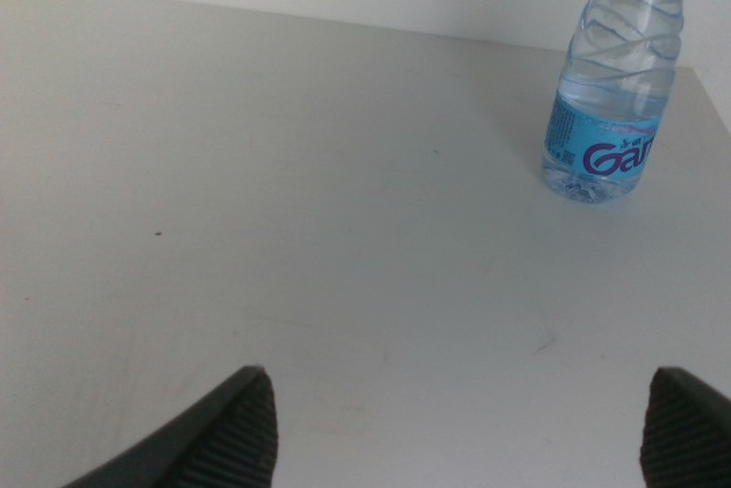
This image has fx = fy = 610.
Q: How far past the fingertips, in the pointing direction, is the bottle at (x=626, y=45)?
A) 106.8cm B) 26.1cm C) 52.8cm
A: B) 26.1cm
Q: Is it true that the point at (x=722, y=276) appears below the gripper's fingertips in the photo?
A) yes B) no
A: B) no
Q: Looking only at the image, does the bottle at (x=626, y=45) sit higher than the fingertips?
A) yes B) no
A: A) yes
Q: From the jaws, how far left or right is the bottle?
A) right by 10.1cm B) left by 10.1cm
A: A) right by 10.1cm
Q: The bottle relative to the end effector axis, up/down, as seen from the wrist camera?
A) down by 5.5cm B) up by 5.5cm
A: B) up by 5.5cm
